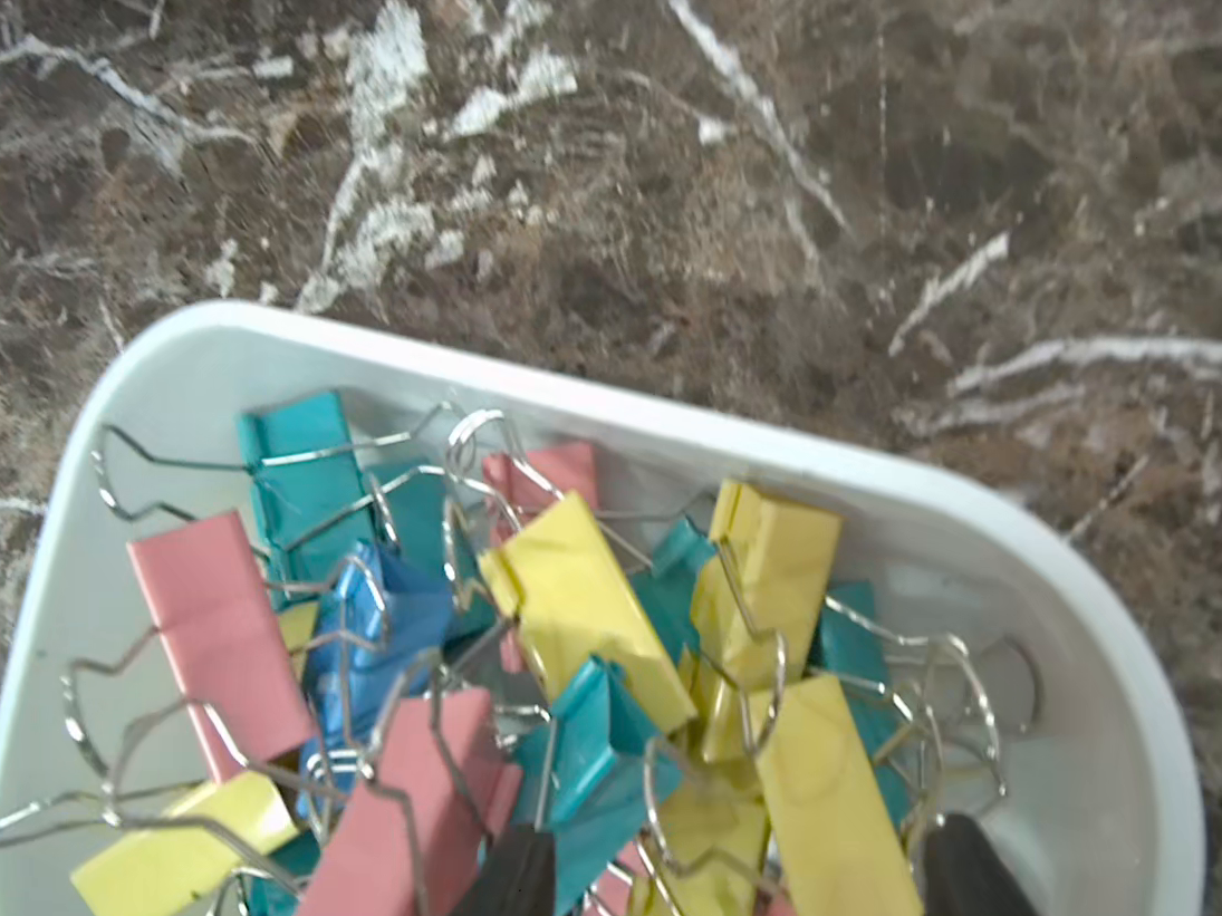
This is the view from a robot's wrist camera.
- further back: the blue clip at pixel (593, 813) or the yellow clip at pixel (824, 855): The blue clip
